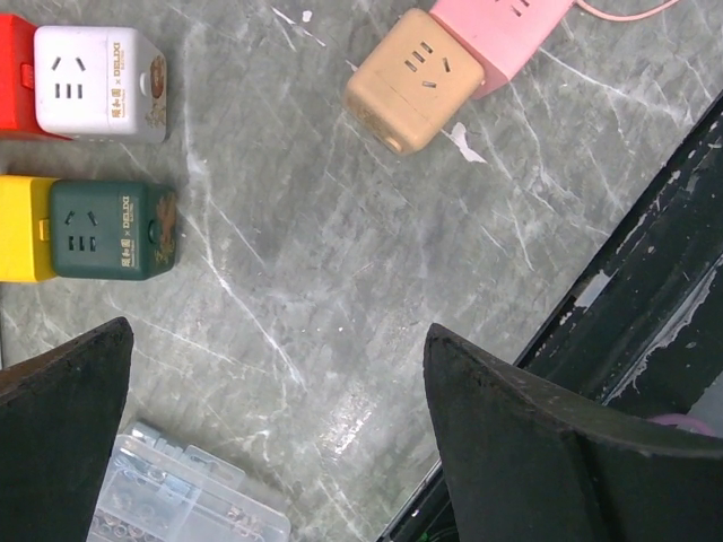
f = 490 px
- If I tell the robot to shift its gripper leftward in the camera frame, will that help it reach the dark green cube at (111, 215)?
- Yes
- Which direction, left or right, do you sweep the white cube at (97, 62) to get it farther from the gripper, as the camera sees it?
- Left
